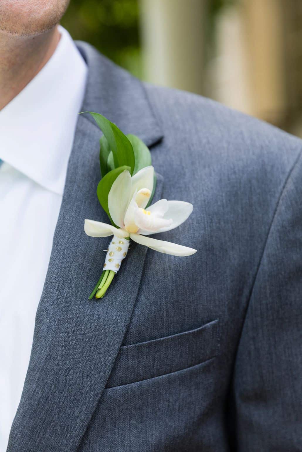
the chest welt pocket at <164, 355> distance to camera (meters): 0.570
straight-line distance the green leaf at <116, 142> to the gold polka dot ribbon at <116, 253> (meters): 0.087
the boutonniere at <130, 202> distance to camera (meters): 0.515
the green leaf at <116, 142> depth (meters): 0.540
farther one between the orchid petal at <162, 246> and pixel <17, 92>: pixel <17, 92>
